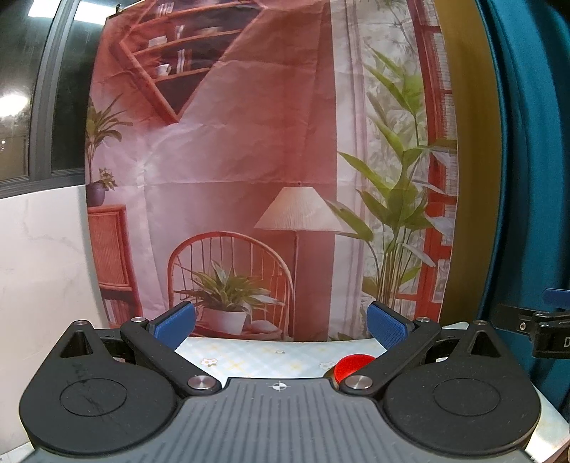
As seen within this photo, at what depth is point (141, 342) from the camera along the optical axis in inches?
3.01

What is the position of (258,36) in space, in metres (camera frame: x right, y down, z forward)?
(-0.063, -0.599, 0.611)

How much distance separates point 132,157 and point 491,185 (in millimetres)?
1233

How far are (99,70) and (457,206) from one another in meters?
1.323

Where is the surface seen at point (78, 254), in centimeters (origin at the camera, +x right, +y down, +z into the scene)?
(-82.3, 5.7, 86.2)

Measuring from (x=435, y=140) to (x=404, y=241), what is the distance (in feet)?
1.054

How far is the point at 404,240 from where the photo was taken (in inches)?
28.54

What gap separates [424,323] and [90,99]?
1.096 m

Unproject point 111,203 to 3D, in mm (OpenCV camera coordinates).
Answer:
(-561, -124, 759)

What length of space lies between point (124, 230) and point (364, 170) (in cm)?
76.9

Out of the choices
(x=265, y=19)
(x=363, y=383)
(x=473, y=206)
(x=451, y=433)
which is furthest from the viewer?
(x=473, y=206)

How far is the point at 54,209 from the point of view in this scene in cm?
74.9

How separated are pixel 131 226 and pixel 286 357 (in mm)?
626

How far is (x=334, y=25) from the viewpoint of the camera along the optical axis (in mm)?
589

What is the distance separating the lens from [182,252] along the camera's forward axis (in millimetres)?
784

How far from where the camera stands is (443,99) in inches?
24.20

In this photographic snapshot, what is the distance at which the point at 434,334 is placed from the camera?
0.260 ft

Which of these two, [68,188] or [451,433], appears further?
[68,188]

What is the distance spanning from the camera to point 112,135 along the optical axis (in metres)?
0.710

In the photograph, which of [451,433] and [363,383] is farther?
[363,383]

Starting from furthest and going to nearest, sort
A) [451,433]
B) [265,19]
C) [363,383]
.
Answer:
[265,19] → [363,383] → [451,433]

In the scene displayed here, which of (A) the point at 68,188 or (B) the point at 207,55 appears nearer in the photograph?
(B) the point at 207,55

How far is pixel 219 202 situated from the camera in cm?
74.0
